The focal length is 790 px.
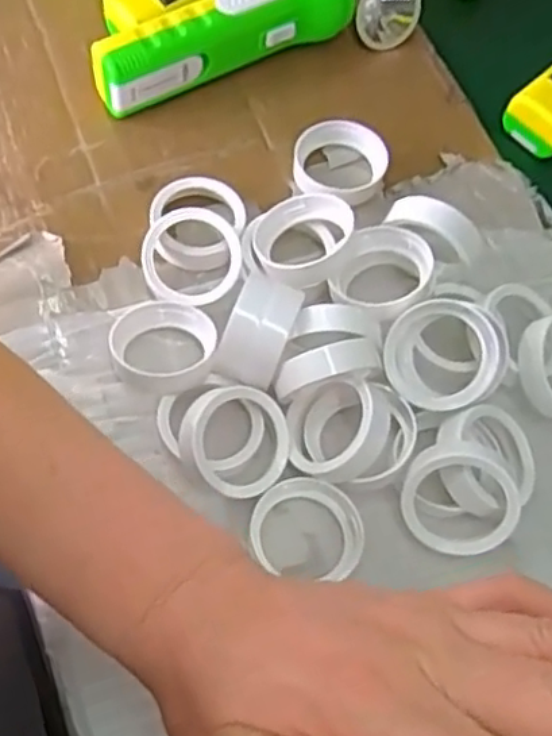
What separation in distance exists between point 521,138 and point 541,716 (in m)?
0.377

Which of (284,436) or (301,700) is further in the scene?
(284,436)

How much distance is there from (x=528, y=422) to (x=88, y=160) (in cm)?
28.3

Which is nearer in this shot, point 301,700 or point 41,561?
point 301,700

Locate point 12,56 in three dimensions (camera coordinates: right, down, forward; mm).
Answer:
(-162, -189, 480)

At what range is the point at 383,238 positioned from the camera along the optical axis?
41.9cm

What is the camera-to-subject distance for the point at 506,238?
0.453 m

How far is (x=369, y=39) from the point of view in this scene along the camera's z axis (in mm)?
506

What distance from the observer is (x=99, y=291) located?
42.0 centimetres

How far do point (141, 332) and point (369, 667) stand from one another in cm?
24.0

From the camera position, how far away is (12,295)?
0.410 m

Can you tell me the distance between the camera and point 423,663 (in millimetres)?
208

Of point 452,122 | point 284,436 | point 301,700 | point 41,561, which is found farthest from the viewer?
point 452,122

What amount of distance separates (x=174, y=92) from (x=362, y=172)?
0.120 metres

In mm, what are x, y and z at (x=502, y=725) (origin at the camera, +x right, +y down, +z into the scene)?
(56, 90, 198)

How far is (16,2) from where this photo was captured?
496 millimetres

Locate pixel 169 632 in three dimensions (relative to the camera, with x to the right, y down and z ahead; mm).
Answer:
(-33, 81, 233)

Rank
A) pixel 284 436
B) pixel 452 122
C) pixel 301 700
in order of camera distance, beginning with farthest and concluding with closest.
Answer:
pixel 452 122 > pixel 284 436 > pixel 301 700

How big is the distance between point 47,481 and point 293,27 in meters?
0.325

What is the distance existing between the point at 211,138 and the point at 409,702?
361mm

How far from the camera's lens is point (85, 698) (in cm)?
33.3

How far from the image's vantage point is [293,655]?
212mm

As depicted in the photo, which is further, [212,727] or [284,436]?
[284,436]
